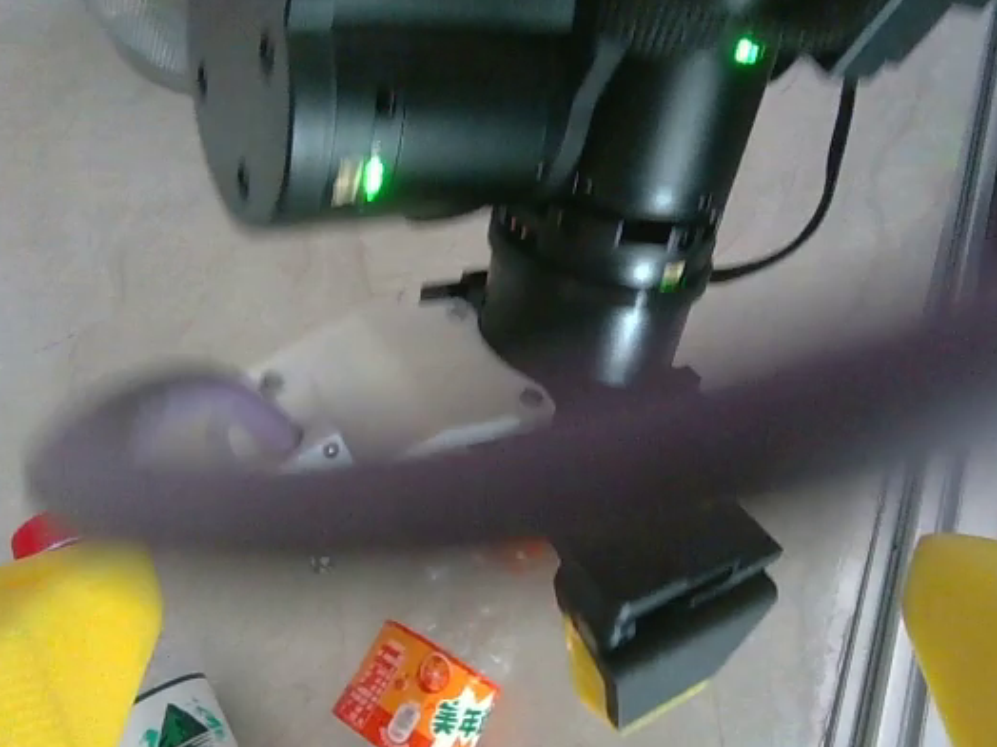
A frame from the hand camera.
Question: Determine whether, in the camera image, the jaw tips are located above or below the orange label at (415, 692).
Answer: above

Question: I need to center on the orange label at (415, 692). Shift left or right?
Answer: left

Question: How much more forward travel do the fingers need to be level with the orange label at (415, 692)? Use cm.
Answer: 12.3

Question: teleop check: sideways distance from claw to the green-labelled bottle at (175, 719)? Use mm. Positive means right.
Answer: -134

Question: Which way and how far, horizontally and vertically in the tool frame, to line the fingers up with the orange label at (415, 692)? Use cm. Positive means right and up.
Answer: (-4.2, -19.3)

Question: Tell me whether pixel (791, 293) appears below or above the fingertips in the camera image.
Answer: above

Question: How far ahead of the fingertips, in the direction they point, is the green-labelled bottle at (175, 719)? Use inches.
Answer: 4.6

